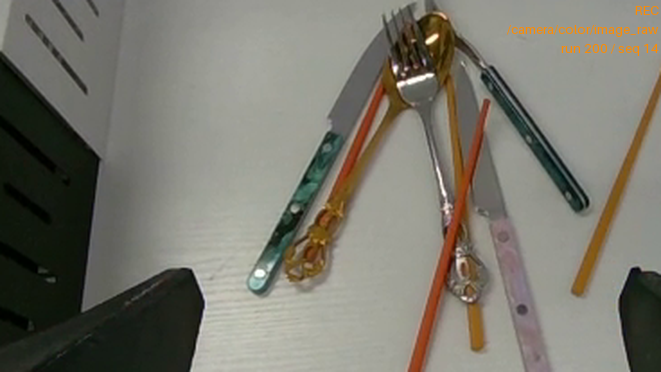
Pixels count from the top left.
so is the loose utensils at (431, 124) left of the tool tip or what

Nope

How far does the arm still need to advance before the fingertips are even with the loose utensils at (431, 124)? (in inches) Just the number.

10.0

